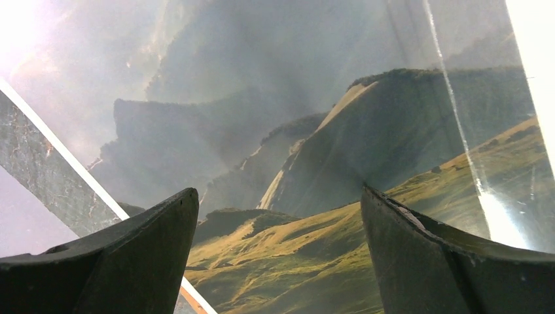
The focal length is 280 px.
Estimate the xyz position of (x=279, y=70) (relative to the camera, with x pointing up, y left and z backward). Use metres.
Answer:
(0.041, 0.001, -0.133)

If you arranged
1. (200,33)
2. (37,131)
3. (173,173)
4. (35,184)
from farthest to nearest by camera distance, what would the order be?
(35,184) → (37,131) → (173,173) → (200,33)

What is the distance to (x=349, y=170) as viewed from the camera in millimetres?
148

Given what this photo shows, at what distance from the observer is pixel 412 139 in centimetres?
12.9

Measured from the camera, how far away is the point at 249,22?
126mm

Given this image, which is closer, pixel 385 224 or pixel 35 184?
pixel 385 224

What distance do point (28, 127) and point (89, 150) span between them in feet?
0.215

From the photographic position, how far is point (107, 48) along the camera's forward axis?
0.160 metres

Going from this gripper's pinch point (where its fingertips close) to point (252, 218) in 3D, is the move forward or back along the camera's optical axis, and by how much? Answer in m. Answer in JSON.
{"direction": "forward", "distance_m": 0.044}

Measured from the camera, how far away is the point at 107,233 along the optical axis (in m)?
0.088

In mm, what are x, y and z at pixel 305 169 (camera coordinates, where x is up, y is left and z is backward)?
(-6, -13, -157)

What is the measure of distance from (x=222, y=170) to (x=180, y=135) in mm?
34

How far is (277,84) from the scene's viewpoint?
5.39 inches

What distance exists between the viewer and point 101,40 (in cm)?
15.8

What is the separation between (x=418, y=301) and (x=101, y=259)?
0.091 metres

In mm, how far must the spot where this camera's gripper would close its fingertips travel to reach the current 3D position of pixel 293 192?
22

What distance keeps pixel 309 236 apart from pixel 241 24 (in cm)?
13.0

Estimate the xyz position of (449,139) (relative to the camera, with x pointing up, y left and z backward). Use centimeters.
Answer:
(0.8, -7.3, -12.3)

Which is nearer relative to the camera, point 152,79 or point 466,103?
point 466,103

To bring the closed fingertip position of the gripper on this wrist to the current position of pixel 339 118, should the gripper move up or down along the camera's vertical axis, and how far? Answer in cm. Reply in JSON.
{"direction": "up", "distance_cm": 3.7}

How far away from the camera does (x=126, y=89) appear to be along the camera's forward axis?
170 millimetres

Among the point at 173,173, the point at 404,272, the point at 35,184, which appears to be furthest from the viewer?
the point at 35,184

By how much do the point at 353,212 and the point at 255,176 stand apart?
2.42 inches

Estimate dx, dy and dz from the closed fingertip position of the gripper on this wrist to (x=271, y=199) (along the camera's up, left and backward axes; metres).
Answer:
(-0.007, 0.004, -0.028)

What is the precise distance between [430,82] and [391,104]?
1.7 centimetres

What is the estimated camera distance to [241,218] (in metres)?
0.197
